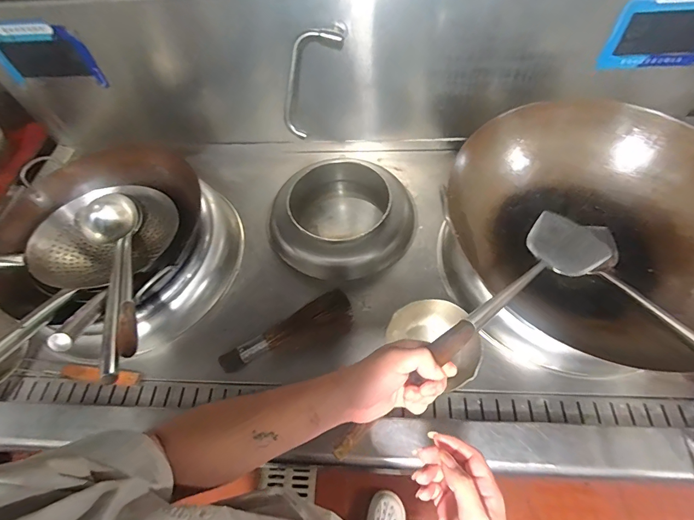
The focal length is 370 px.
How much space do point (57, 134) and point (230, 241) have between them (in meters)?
0.81

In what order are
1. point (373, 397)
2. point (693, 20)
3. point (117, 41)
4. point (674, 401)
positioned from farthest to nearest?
point (117, 41) > point (693, 20) > point (674, 401) > point (373, 397)

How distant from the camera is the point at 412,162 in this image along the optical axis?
1.05 metres

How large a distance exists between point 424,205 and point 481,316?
1.811 ft

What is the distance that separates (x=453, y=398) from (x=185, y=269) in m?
0.64

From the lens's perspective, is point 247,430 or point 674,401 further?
point 674,401

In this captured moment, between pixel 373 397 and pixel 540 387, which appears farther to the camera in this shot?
pixel 540 387

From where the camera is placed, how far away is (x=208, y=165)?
1104mm

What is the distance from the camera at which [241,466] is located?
40.1 cm

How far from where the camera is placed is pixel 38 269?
79.9 cm

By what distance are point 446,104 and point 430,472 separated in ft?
2.95

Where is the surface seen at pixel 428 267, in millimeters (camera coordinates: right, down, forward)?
(197, 19, 904)

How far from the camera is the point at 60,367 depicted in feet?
2.70

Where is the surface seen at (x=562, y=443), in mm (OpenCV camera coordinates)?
(370, 315, 641)

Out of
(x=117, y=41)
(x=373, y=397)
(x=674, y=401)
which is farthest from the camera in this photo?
(x=117, y=41)

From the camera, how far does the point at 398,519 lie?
1.23 metres

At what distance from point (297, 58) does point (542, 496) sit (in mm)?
1559

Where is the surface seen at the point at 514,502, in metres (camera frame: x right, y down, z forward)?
(0.562, 0.819, 1.257)

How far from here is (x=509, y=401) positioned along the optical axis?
0.73 metres

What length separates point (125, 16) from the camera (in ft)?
2.99

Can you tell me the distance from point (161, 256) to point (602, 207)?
40.56 inches

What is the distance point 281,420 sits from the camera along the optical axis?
15.46 inches
